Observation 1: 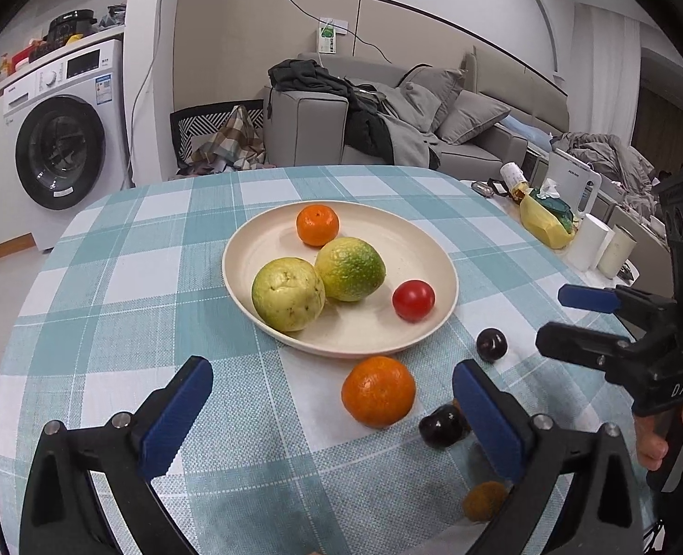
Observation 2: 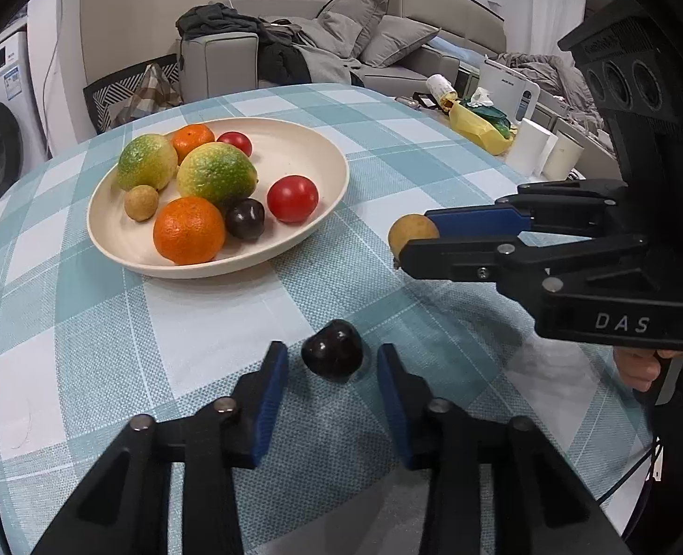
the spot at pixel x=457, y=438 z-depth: 63mm
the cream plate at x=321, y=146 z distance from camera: 223mm
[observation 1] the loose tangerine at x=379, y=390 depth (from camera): 141mm
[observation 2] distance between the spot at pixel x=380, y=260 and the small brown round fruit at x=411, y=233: 47mm
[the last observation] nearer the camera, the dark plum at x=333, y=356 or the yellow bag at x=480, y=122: the dark plum
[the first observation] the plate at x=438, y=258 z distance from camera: 261mm
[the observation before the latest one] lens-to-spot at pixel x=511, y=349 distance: 212mm
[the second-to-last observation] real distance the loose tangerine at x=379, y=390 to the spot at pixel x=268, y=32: 1697mm
